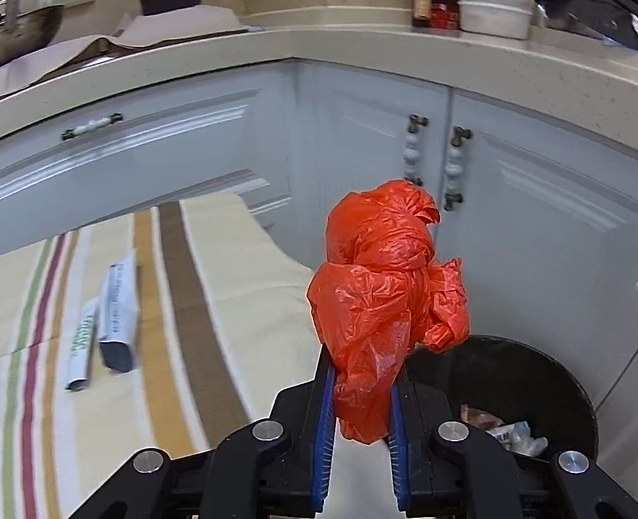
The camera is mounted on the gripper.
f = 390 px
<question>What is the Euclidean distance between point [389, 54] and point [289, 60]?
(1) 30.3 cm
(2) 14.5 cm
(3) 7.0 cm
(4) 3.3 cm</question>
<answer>(1)</answer>
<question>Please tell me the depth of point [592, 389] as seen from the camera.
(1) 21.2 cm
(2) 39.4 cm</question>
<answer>(2)</answer>
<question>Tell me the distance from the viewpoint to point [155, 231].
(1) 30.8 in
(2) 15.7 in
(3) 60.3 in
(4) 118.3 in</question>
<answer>(2)</answer>
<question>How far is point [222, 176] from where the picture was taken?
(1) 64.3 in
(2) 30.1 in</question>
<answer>(2)</answer>
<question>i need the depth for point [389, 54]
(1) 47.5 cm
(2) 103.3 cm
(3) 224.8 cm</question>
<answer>(1)</answer>
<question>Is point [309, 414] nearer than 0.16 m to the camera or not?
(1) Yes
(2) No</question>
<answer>(1)</answer>
